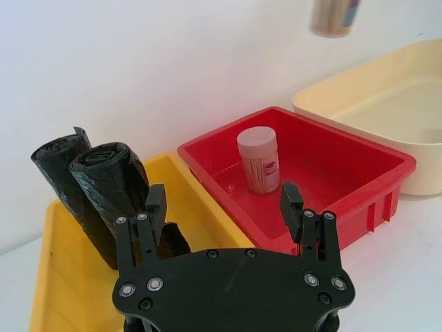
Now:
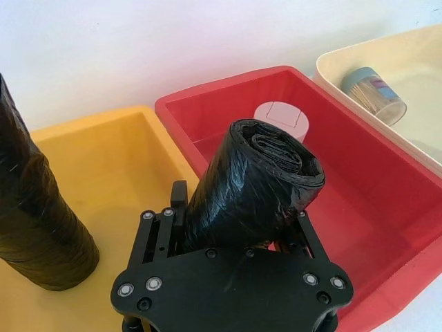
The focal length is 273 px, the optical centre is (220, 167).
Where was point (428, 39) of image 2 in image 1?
[397, 60]
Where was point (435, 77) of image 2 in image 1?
[423, 86]
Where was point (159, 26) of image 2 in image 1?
[167, 109]
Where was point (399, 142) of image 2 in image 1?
[346, 136]
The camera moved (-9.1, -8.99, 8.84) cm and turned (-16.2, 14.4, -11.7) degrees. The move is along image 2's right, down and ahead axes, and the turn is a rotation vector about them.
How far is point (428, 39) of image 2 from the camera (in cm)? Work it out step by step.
Same point in image 1: (397, 60)
Lens distortion: small
Without the rotation = (397, 60) rotated by (16.2, -14.4, 11.7) degrees = (353, 15)
Disparity in x = 353 - 428 = -75 px
Pixels from centre = 353 - 220 = 133 px
Depth = (focal length * move right - pixels from centre * move ahead) / disparity = (273 * (-9.1) - 133 * 8.84) / (-75) = (-2484.3 - 1175.72) / (-75) = -3660.02 / (-75) = 48.8 cm
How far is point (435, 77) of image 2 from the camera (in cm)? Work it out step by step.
Same point in image 1: (423, 86)
Lens distortion: small
Without the rotation = (423, 86) rotated by (16.2, -14.4, 11.7) degrees = (364, 49)
Disparity in x = 364 - 435 = -71 px
Pixels from centre = 364 - 220 = 144 px
Depth = (focal length * move right - pixels from centre * move ahead) / disparity = (273 * (-9.1) - 144 * 8.84) / (-71) = (-2484.3 - 1272.96) / (-71) = -3757.26 / (-71) = 52.9 cm
